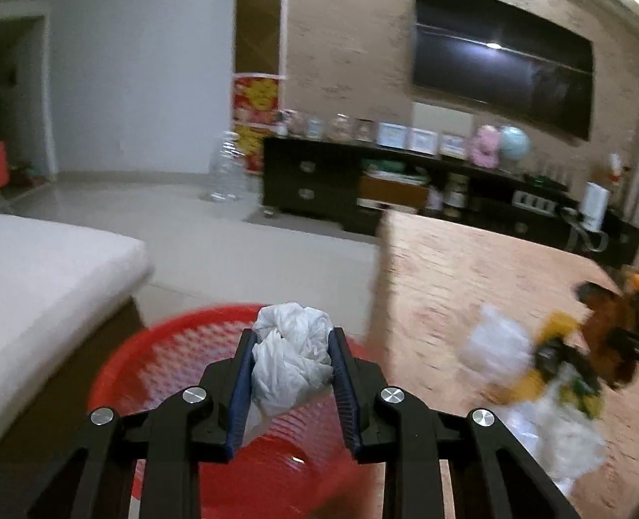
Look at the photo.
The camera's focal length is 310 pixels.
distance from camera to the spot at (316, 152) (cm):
141
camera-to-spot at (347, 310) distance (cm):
103
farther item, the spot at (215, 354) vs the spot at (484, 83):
spot at (484, 83)
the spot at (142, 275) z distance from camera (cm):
46
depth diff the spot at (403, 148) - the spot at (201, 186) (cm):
-70
